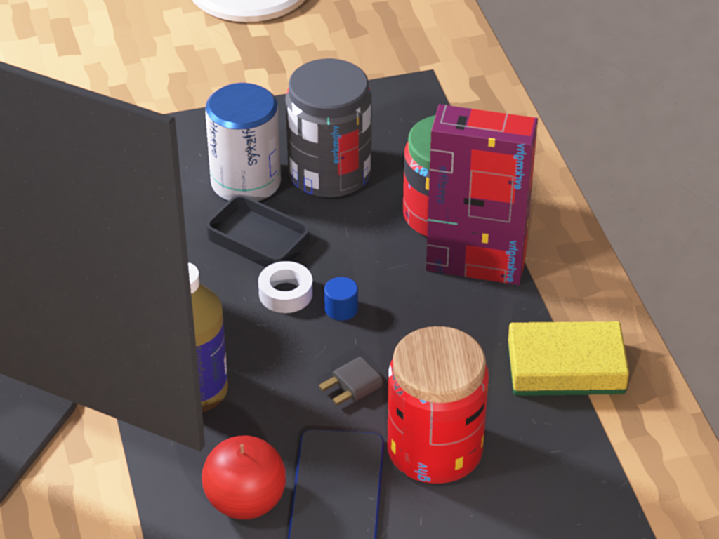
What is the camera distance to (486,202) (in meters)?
1.745

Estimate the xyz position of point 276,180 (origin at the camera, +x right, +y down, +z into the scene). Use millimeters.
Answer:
(-87, -94, 1900)

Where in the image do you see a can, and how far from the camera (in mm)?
(243, 141), 1834 mm

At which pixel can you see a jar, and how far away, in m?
(437, 404), 1.555 m

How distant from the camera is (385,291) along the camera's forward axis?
1.806m

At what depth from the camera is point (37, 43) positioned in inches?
82.61

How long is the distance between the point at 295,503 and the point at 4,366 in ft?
0.929

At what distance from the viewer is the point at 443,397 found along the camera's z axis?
1.548m

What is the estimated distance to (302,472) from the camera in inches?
64.16

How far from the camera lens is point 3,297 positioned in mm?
1503

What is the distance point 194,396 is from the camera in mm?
1471

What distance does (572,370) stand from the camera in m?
1.689

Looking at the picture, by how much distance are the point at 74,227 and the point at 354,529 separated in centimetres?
38.8

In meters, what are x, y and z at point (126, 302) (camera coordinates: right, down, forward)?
(-0.185, 0.026, 1.429)

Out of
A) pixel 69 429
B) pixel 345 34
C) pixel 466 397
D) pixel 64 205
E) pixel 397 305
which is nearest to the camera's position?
pixel 64 205

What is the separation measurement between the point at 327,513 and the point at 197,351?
0.617 ft

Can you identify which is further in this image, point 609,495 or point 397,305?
point 397,305

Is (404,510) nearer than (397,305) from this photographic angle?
Yes

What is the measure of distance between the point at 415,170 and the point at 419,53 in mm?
316
